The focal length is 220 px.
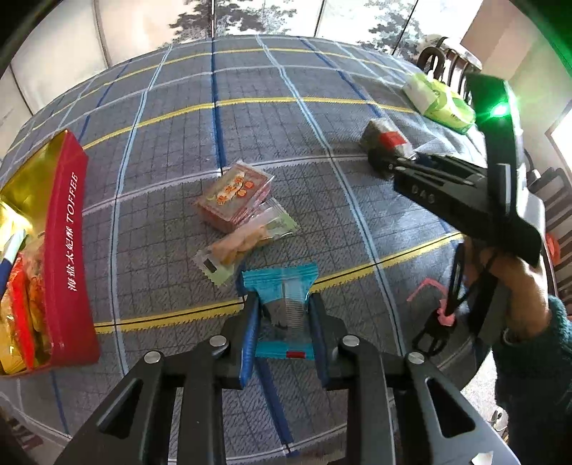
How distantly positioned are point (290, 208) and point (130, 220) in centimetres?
13.3

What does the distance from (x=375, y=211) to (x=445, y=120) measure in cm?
29.5

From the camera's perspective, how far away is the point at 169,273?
138 mm

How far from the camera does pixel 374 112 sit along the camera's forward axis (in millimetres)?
248

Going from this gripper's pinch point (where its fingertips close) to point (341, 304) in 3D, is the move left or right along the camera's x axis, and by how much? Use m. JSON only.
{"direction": "right", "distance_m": 0.040}

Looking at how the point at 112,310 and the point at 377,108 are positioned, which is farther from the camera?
the point at 377,108

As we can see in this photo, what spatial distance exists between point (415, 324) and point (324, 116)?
0.235 m

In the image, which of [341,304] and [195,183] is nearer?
[341,304]

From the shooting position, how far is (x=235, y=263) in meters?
0.140

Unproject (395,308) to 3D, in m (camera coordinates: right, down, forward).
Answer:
(0.085, 0.050, 0.150)

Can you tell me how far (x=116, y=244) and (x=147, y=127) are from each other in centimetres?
14.3

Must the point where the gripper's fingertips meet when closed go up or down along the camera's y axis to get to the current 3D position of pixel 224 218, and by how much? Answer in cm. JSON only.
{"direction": "up", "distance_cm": 5.1}

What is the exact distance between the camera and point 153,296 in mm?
130

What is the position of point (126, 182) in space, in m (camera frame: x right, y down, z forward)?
(-0.147, -0.056, 0.160)

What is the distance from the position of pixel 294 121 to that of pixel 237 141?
0.070 metres

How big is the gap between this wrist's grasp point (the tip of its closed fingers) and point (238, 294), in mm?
31

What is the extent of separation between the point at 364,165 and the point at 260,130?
11.0cm

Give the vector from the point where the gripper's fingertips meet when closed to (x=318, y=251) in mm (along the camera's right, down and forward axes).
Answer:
(25, -29, 29)

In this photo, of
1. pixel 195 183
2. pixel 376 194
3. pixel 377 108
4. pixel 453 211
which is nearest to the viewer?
pixel 453 211

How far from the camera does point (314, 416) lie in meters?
0.112

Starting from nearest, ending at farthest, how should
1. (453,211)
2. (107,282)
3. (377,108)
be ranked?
(453,211) < (107,282) < (377,108)

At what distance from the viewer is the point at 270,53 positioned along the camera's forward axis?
11.58 inches

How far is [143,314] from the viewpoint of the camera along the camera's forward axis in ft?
0.409

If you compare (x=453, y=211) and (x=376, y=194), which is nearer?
(x=453, y=211)

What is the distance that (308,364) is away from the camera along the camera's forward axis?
12.6 centimetres

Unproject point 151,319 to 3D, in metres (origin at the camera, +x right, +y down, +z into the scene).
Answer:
(-0.092, 0.052, 0.124)

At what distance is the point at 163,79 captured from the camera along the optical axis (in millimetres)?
233
